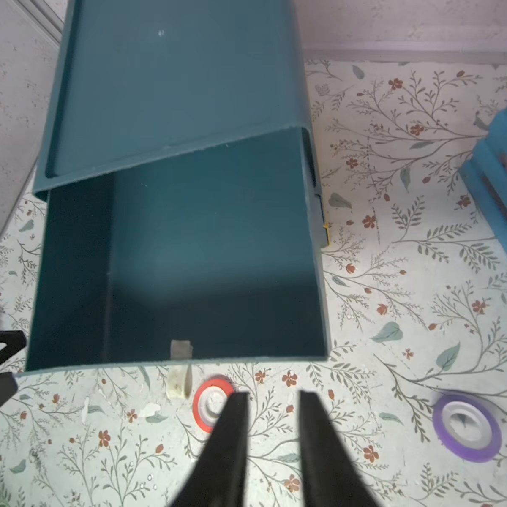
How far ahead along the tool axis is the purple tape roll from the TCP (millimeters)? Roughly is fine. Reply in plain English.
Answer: That'd be 103 millimeters.
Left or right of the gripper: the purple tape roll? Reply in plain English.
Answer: From what I can see, right.
